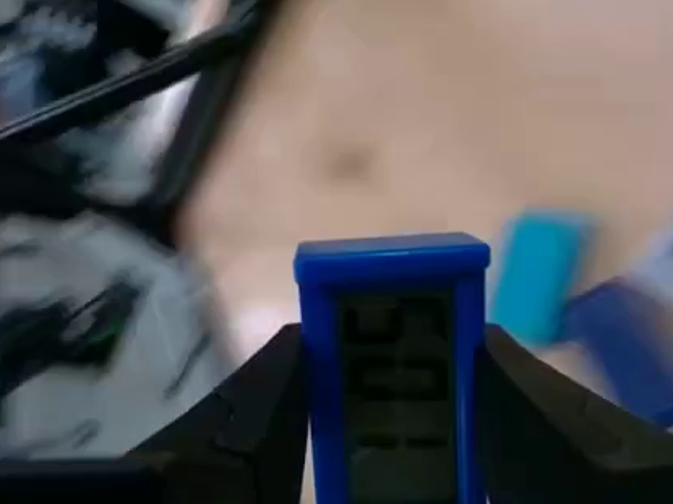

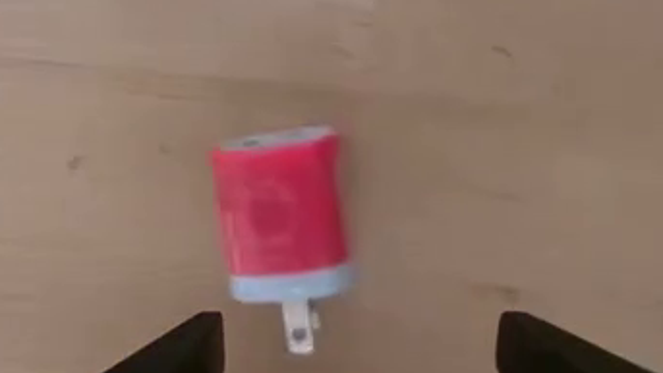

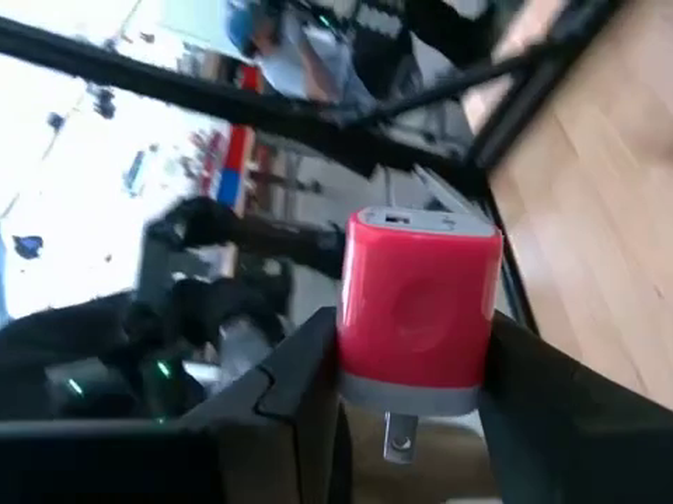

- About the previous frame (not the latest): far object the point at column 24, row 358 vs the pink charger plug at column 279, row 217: the point at column 24, row 358
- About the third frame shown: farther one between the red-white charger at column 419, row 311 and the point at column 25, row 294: the point at column 25, row 294
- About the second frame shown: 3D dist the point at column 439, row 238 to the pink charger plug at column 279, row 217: 5.0 centimetres
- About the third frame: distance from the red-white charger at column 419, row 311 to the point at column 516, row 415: 2.3 centimetres
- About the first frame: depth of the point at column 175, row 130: 55.7 centimetres
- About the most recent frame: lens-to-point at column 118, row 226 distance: 370.3 centimetres
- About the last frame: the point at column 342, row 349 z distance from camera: 8.5 centimetres
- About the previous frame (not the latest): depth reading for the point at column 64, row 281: 16.6 centimetres
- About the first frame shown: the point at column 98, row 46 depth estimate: 170.8 centimetres
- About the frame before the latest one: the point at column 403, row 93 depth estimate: 15.7 centimetres
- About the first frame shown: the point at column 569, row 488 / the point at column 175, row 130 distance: 55.6 centimetres
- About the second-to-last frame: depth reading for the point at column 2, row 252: 16.4 centimetres
